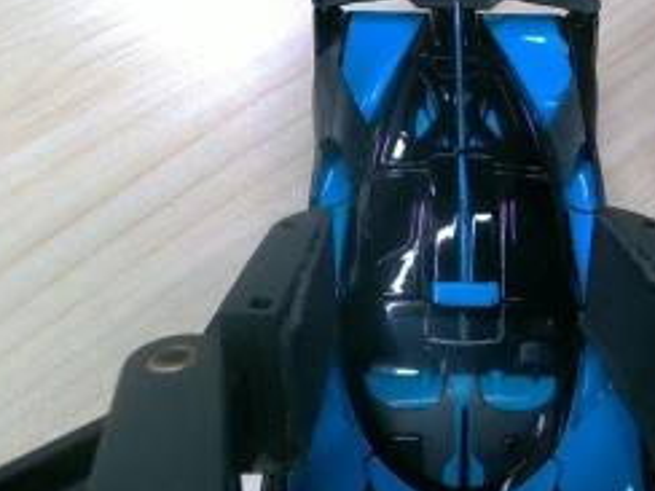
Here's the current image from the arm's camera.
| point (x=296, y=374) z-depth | 2.9 inches. |
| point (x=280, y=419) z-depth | 2.8 inches. |
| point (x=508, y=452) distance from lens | 3.3 inches. |
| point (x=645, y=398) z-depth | 2.8 inches. |
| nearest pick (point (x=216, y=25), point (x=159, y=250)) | Point (x=159, y=250). |
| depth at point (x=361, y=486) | 3.3 inches. |
